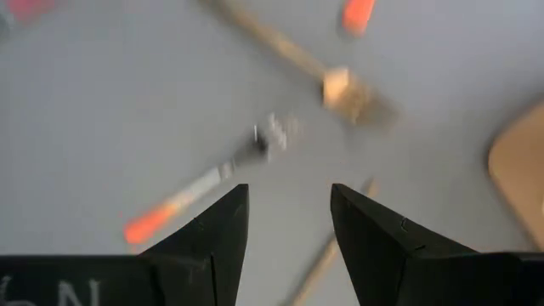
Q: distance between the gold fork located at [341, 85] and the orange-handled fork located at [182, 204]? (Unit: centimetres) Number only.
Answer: 16.1
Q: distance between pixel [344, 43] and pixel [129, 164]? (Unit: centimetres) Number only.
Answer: 20.0
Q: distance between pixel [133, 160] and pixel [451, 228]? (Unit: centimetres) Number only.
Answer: 27.3
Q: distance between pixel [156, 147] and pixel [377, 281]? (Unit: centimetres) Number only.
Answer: 19.8
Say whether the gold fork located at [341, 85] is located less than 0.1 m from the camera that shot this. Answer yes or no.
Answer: no
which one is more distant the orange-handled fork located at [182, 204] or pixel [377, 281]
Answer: orange-handled fork located at [182, 204]
